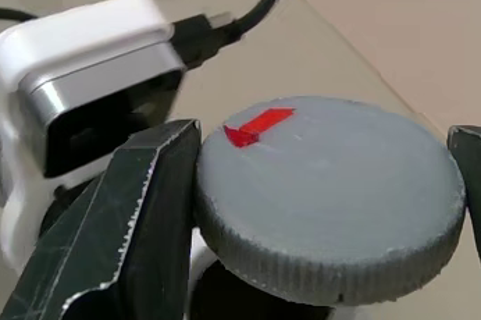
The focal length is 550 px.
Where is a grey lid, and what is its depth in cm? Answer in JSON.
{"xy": [339, 209], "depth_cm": 8.6}
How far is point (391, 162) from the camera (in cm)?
9.6
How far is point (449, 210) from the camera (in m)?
0.09
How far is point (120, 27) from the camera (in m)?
0.14
